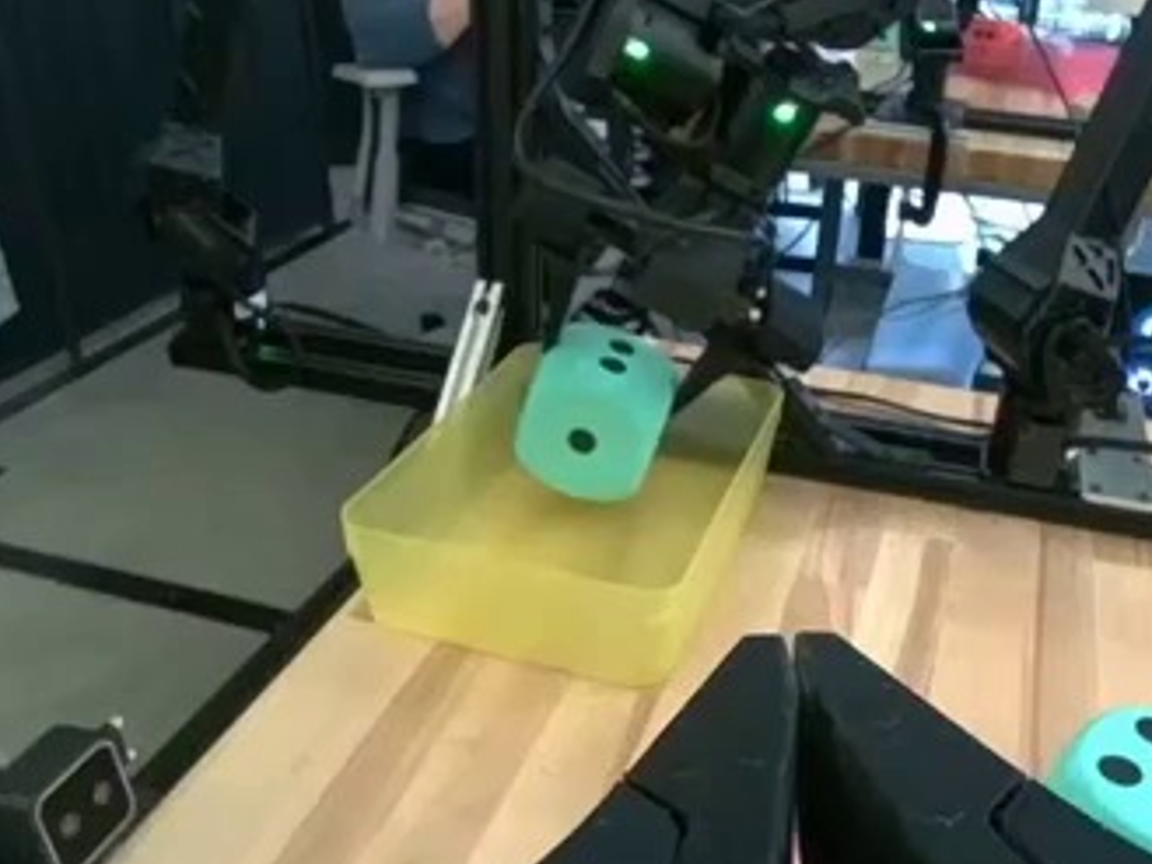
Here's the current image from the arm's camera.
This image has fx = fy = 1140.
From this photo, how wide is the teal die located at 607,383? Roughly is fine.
Looks like 8 centimeters.
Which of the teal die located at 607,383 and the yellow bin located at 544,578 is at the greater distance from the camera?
My answer is the teal die.
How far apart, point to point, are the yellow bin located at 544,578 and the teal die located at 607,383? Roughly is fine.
It comes to 15 centimeters.
